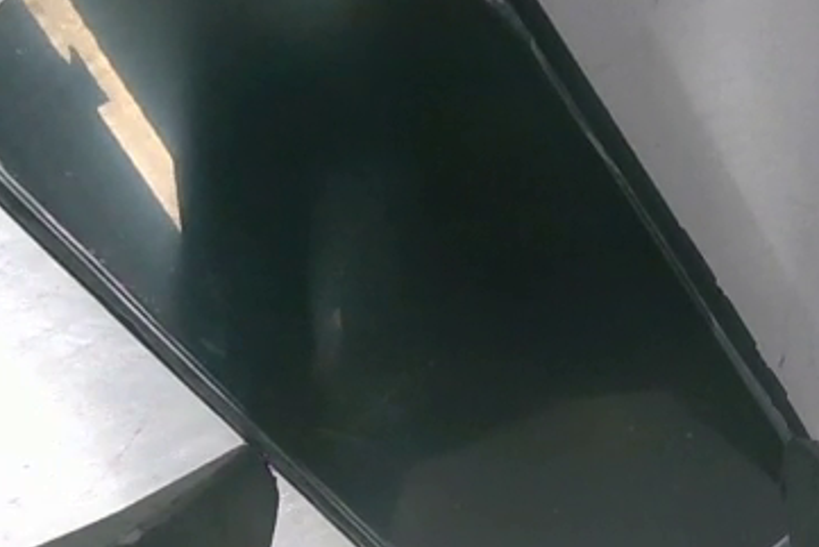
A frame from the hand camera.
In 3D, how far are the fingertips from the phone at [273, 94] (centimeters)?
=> 7.1 cm.
